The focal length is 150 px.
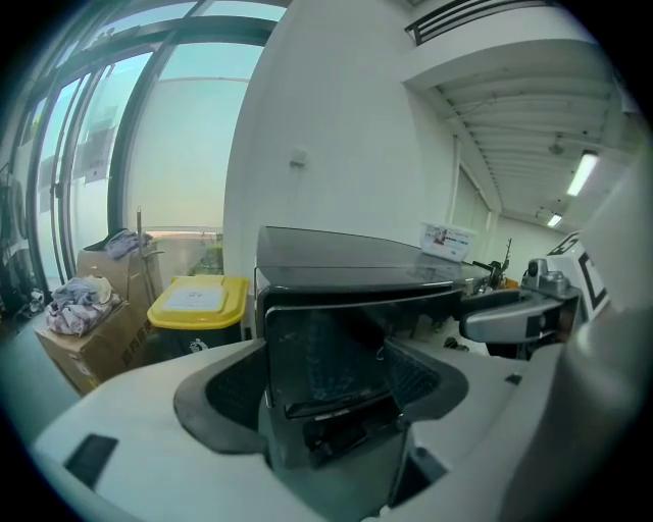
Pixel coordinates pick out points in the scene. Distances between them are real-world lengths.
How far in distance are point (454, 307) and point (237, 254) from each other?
36.60 inches

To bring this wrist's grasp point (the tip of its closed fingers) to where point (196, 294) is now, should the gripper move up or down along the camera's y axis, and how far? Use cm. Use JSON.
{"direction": "down", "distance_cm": 7.8}

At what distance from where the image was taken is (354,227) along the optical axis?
3.577 ft

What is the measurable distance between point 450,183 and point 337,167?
5.441ft

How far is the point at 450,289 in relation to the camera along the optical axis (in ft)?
0.41

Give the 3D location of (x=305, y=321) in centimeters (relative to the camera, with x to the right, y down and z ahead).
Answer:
(-1.2, 3.5, 8.7)

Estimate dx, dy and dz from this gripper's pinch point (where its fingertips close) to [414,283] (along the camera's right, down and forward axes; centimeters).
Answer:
(6.1, -3.7, 0.1)

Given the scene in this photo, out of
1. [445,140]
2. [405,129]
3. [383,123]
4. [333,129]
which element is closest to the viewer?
[333,129]

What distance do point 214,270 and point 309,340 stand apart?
1.29 meters

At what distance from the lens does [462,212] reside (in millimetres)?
2151

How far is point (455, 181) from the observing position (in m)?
1.49

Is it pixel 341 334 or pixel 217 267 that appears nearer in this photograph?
pixel 341 334

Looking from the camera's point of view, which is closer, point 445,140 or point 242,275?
point 242,275

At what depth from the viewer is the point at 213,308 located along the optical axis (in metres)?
0.47

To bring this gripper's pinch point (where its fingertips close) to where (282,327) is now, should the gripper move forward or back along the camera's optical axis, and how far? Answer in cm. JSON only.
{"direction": "back", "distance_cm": 2.6}

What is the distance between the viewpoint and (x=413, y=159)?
1.14 m

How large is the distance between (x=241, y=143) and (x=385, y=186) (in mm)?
1018

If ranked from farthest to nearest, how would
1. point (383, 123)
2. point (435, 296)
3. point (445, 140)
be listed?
point (445, 140)
point (383, 123)
point (435, 296)

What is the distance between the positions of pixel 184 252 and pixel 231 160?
784 millimetres

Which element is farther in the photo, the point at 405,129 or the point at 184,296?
the point at 405,129

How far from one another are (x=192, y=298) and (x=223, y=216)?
1.465 ft

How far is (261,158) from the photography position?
2.324 ft

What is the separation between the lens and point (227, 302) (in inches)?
21.27

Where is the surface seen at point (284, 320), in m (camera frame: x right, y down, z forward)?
(-0.024, 0.033, 0.084)

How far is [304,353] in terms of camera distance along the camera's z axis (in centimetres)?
9.2

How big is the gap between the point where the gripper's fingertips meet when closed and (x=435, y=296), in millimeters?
89

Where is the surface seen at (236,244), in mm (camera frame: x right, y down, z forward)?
(-500, -103, 784)
